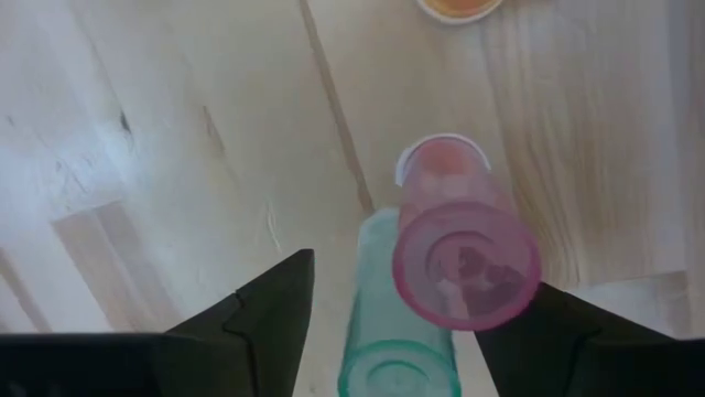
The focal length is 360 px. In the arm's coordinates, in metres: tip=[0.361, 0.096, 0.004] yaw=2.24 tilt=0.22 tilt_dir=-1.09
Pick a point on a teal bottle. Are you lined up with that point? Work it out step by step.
Teal bottle: pixel (397, 332)
Going straight down, the gripper lands at: (388, 261)
Offset right in the image ≈ 0.007 m
Offset up in the image ≈ 0.007 m, ignoring height (the point only appears below the landing spot because of the viewpoint)
Image right, in the arm's axes = (cos(yaw), sin(yaw)) = (cos(2.24), sin(2.24)) = (-0.620, 0.784)
Image up, in the arm's axes = (-sin(yaw), cos(yaw)) = (-0.784, -0.620)
Move = offset right × image right + offset up × image up = 0.007 × (-0.620, 0.784) + 0.007 × (-0.784, -0.620) = (-0.010, 0.001) m
Goal = tip + move = (0.361, 0.096) + (-0.010, 0.001) = (0.351, 0.097) m
Length of the move = √((-0.010)² + 0.001²) = 0.010 m
Lined up (within 0.02 m)? 0.010 < 0.02, so yes
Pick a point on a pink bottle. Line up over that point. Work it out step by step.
Pink bottle: pixel (463, 248)
Going straight down, the gripper lands at: (388, 261)
Offset right in the image ≈ 0.017 m
Offset up in the image ≈ 0.028 m
Image right, in the arm's axes = (cos(yaw), sin(yaw)) = (cos(2.24), sin(2.24)) = (-0.620, 0.784)
Image up, in the arm's axes = (-sin(yaw), cos(yaw)) = (-0.784, -0.620)
Move = offset right × image right + offset up × image up = 0.017 × (-0.620, 0.784) + 0.028 × (-0.784, -0.620) = (-0.032, -0.004) m
Goal = tip + move = (0.361, 0.096) + (-0.032, -0.004) = (0.329, 0.092) m
Length of the move = √((-0.032)² + (-0.004)²) = 0.032 m
Lined up before the move (within 0.02 m)? 0.032 ≥ 0.02, so no
